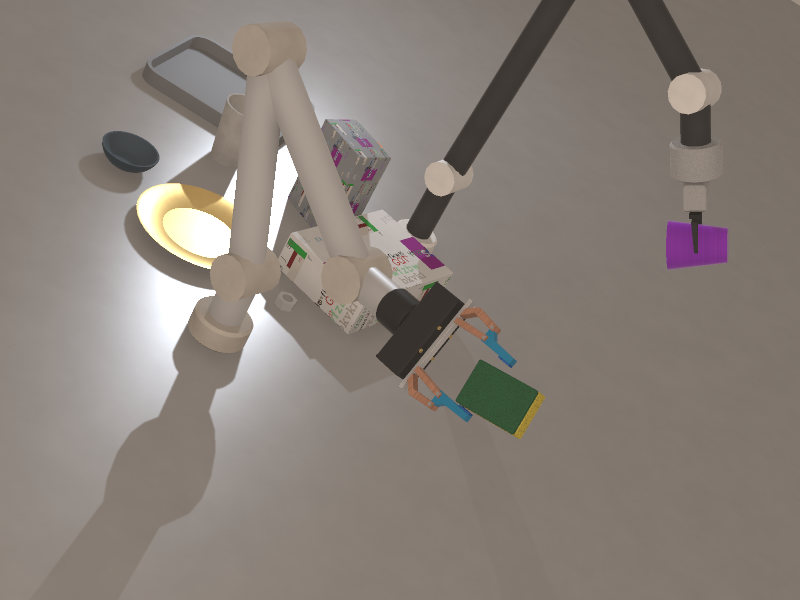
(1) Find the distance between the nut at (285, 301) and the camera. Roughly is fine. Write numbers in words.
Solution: Six feet
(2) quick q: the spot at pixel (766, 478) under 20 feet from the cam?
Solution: Yes
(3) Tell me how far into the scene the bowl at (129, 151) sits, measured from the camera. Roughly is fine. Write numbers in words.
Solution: Seven feet
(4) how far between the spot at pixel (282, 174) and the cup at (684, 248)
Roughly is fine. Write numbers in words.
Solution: Two feet
